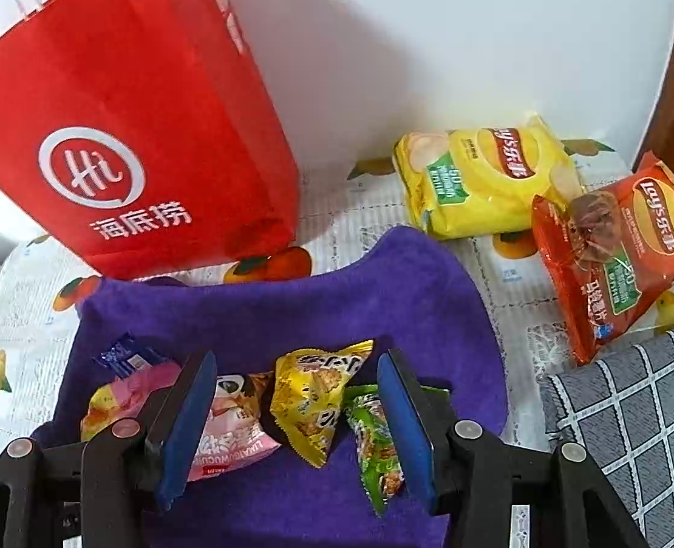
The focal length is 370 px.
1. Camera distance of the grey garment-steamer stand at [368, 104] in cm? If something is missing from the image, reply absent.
absent
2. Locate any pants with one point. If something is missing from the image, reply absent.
absent
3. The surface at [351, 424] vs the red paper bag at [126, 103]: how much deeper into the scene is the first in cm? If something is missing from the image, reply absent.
5
